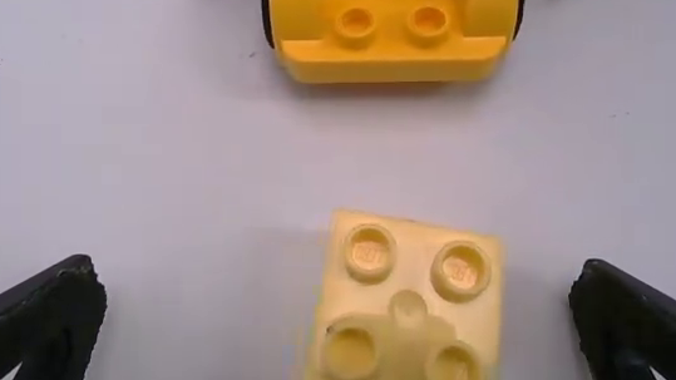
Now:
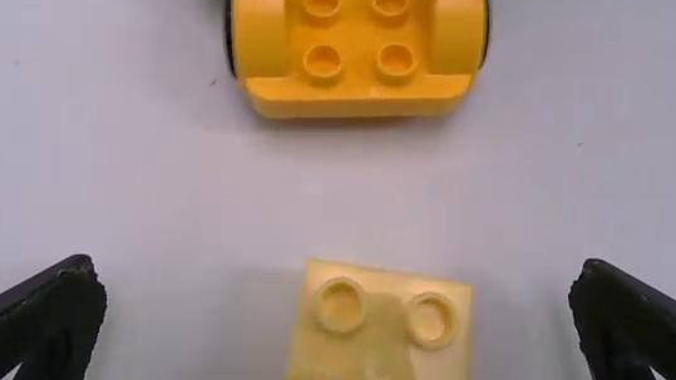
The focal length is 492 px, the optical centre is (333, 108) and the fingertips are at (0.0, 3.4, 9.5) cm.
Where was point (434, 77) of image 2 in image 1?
[468, 39]
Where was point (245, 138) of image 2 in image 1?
[278, 106]
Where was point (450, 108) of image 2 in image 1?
[485, 74]
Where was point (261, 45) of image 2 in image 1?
[294, 9]
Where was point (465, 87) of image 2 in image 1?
[500, 49]
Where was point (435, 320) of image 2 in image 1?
[465, 270]
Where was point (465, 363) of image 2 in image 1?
[498, 313]
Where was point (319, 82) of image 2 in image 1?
[351, 43]
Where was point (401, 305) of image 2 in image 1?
[431, 252]
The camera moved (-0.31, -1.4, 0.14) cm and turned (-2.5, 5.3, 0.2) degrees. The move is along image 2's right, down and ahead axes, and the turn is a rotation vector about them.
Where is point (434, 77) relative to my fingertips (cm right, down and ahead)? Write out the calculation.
In image 1: (468, 39)
Lens distortion: small
With the camera's turn undone = (468, 39) rotated by (2.5, -5.3, -0.2) degrees = (421, 18)
Disparity in y = 18 - 77 = -59 px
Pixels from centre = 18 - 108 = -90 px
Depth = (focal length * move down - pixels from centre * move ahead) / disparity = (492 * (-1.4) - (-90) * 0.14) / (-59) = (-688.8 - (-12.6)) / (-59) = -676.2 / (-59) = 11.5 cm
Right of the camera = (x - centre x) * depth / focal length = (434 - 333) * 11.5 / 492 = 2.4 cm
Down from the camera = (y - centre y) * depth / focal length = (77 - 108) * 11.5 / 492 = -0.7 cm
Offset = (right, down, depth) - fingertips = (2.4, -0.7, 11.5) - (0.0, 3.4, 9.5) = (2.4, -4.1, 2.0) cm
Between the fingers? no
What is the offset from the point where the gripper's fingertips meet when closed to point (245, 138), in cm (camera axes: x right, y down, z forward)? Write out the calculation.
In image 1: (278, 106)
Lens distortion: small
With the camera's turn undone = (278, 106) rotated by (2.5, -5.3, -0.2) degrees = (231, 85)
Disparity in y = 85 - 138 = -53 px
Pixels from centre = 85 - 108 = -23 px
Depth = (focal length * move down - pixels from centre * move ahead) / disparity = (492 * (-1.4) - (-23) * 0.14) / (-53) = (-688.8 - (-3.22)) / (-53) = -685.58 / (-53) = 12.9 cm
Right of the camera = (x - centre x) * depth / focal length = (245 - 333) * 12.9 / 492 = -2.3 cm
Down from the camera = (y - centre y) * depth / focal length = (138 - 108) * 12.9 / 492 = 0.8 cm
Offset = (right, down, depth) - fingertips = (-2.3, 0.8, 12.9) - (0.0, 3.4, 9.5) = (-2.3, -2.6, 3.4) cm
Between the fingers? no
